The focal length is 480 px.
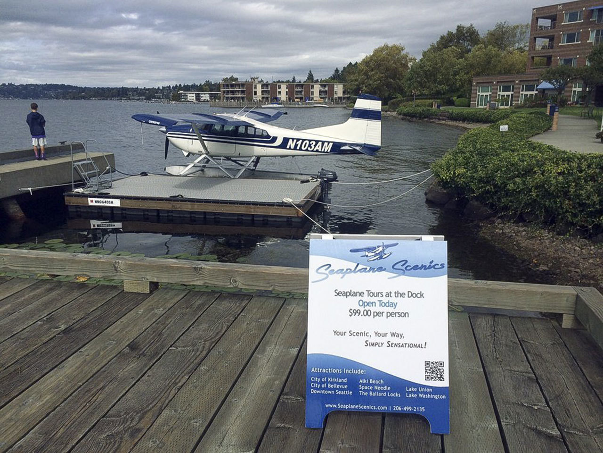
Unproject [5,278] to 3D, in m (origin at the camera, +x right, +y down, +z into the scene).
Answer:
(-3.02, 0.53, 4.87)

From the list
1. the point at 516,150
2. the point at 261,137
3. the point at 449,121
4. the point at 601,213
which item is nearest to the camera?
the point at 601,213

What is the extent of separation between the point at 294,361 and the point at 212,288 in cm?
165

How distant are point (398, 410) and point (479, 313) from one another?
1.79 meters

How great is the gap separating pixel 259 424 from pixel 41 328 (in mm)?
2182

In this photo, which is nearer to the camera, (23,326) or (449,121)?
(23,326)

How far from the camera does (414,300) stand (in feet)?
8.61

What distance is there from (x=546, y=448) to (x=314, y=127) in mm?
58361

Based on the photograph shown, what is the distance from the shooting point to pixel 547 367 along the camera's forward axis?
3.26 m

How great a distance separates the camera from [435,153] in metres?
32.2

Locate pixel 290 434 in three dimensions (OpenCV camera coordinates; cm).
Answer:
(-6, 112, 257)

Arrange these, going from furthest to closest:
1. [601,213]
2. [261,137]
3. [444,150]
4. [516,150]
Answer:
[444,150] → [261,137] → [516,150] → [601,213]

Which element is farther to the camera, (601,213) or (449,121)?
(449,121)

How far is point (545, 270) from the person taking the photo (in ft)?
32.6

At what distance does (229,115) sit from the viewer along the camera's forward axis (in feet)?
60.0

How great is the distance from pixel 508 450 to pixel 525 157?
11.1 m

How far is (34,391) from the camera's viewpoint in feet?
9.62

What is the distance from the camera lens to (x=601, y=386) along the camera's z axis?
9.94 feet

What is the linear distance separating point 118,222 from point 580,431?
43.7ft

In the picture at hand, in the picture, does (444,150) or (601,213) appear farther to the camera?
(444,150)

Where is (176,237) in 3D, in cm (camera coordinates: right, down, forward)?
(-338, 29, 1286)

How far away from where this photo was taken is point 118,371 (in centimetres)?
317

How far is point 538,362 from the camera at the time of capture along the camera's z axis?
334 cm
